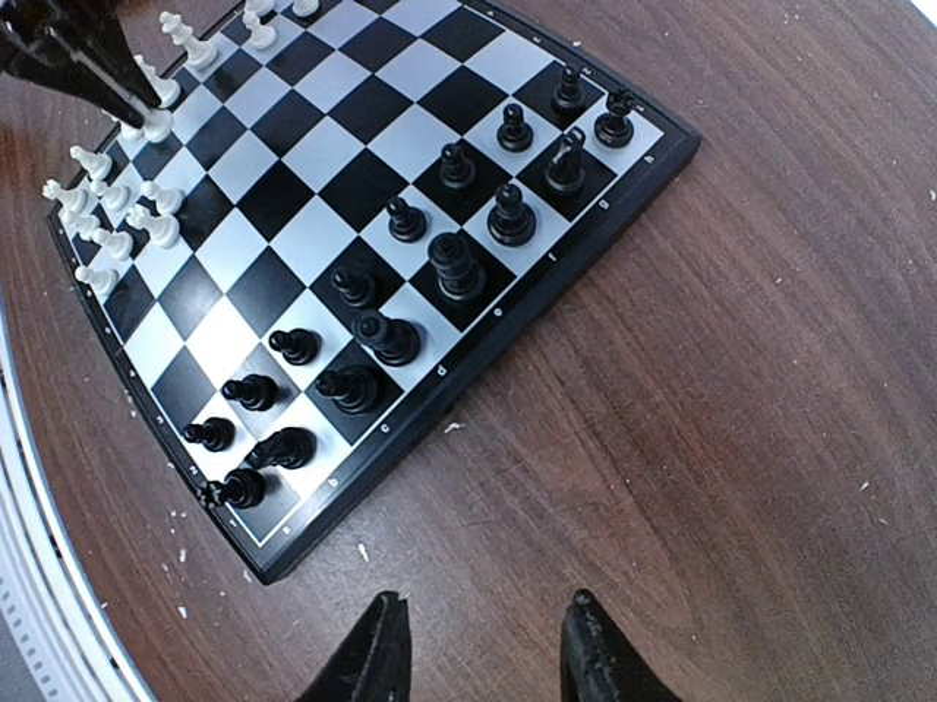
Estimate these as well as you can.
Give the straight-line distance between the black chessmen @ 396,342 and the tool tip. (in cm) 11.1 centimetres.
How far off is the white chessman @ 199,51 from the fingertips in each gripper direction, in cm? Left 16.8 centimetres, then up 15.7 centimetres, then forward 21.8 centimetres.
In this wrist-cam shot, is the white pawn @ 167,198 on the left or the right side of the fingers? Left.
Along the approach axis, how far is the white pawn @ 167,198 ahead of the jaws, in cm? 16.6 centimetres.
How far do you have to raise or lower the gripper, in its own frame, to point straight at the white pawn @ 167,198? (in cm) Up 7.1 centimetres.
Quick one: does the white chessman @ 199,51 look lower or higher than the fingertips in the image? Higher.
